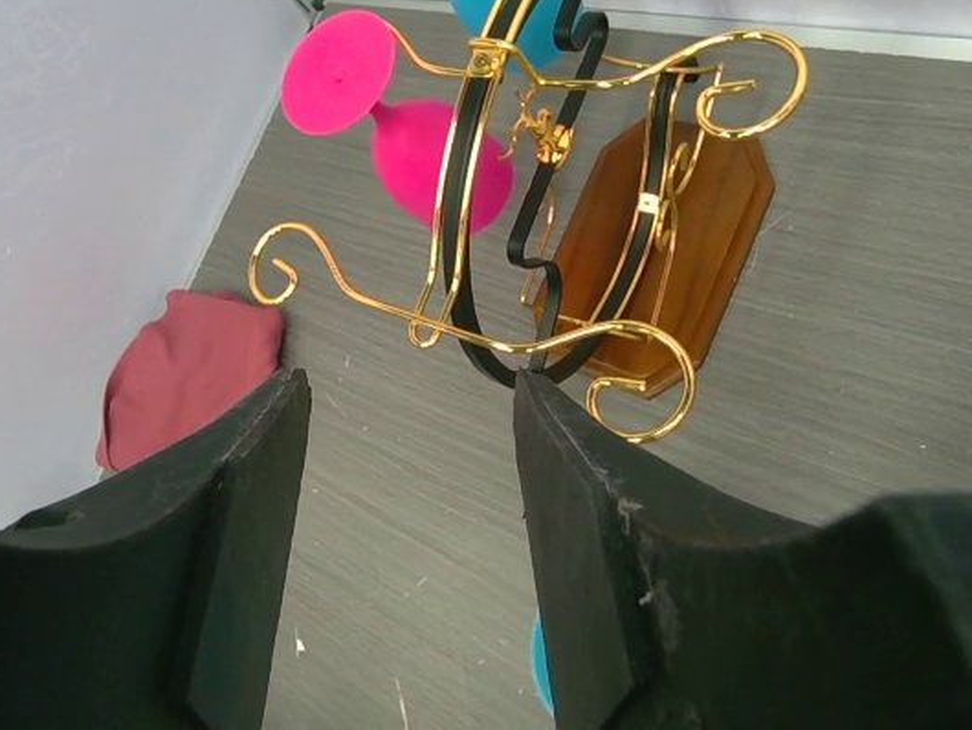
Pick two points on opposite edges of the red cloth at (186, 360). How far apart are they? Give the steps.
Real size ≈ 20.4 cm
Opposite edges: (104, 425), (256, 306)
Size in the image = √((256 − 104)² + (425 − 306)²) = 193 px
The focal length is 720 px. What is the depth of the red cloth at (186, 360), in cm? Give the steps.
Depth = focal length × real size ÷ size in the image = 720 × 20.4 ÷ 193 = 76.1 cm
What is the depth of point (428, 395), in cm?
61.9
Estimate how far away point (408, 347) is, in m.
0.644
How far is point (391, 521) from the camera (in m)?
0.599
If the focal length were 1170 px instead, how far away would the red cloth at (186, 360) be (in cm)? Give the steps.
Depth = focal length × real size ÷ size in the image = 1170 × 20.4 ÷ 193 = 123.7 cm
